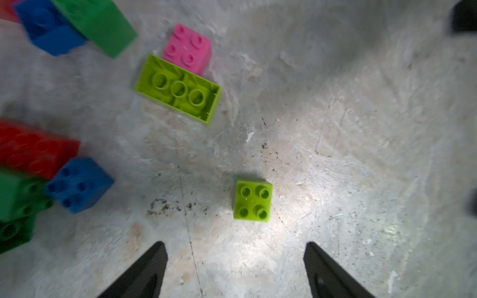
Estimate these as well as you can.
### Suppose two grippers wait at opposite side edges of the image. Which one, right or left, has the longer reach to the blue brick @ [78, 185]?
right

### If the box drawn around the pink four-stud brick @ [187, 52] is expanded until it covers the blue brick @ [78, 185] too, which vertical edge of the box stays where it was, the left or right one?
right

